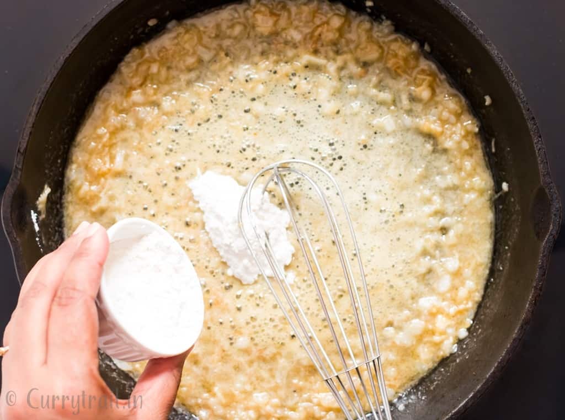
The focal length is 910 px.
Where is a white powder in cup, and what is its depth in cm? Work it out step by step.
Pixel: (154, 293)
Opposite edges: (127, 238), (182, 350)
Span in pixels = √((182 − 127)² + (350 − 238)²) = 125 px
Physical span ≈ 5.5 cm
Distance from the camera = focal length × physical span / span in pixels = 910 × 5.5 / 125 = 40.0 cm
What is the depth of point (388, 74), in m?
0.506
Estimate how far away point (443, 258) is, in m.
0.503
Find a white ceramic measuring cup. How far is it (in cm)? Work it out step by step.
Pixel: (111, 317)
Opposite edges: (143, 218), (143, 359)
Span in pixels = 359 − 218 = 141 px
Physical span ≈ 6.1 cm
Distance from the camera = focal length × physical span / span in pixels = 910 × 6.1 / 141 = 39.4 cm
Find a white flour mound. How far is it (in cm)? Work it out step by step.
Pixel: (228, 226)
Opposite edges: (199, 175), (282, 265)
Span in pixels = √((282 − 199)² + (265 − 175)²) = 122 px
Physical span ≈ 6.6 cm
Distance from the camera = focal length × physical span / span in pixels = 910 × 6.6 / 122 = 49.2 cm
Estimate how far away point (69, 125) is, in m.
0.501
